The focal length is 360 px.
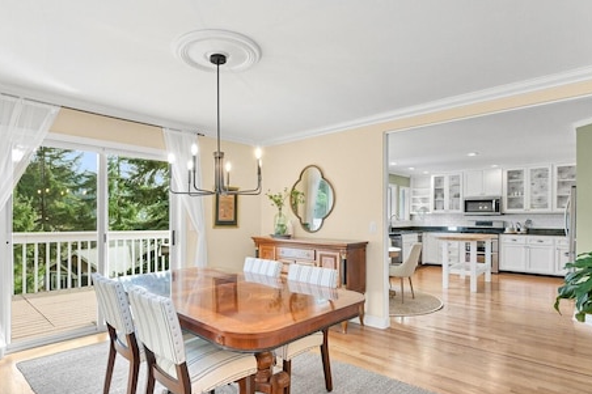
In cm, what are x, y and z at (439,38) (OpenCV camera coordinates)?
(90, -101, 244)

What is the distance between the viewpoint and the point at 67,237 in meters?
4.11

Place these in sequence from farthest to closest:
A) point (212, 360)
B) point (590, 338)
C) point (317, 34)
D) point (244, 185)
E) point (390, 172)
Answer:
point (390, 172), point (244, 185), point (590, 338), point (317, 34), point (212, 360)

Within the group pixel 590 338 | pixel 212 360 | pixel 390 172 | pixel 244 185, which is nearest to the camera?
pixel 212 360

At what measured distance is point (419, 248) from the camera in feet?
17.3

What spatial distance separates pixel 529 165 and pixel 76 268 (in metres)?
8.60

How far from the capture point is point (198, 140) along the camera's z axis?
14.9 feet

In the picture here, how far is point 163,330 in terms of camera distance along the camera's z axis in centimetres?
166

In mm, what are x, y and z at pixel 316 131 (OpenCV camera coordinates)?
(237, -846, 4752)

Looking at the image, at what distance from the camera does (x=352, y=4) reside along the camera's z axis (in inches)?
79.1

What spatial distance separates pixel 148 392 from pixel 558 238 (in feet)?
25.8

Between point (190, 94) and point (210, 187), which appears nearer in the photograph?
point (190, 94)

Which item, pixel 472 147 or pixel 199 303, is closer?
pixel 199 303

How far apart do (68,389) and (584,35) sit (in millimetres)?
4244

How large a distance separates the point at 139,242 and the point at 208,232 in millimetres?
899

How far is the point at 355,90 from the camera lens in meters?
3.36

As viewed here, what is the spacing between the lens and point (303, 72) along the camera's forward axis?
2.89 meters

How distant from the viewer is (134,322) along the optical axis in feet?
6.66

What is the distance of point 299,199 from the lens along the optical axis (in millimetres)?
4944

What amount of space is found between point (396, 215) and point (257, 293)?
730 cm

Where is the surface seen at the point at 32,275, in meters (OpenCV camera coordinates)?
(-3.23, 0.96, 3.99)

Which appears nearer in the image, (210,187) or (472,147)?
(210,187)

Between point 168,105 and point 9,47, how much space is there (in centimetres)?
144
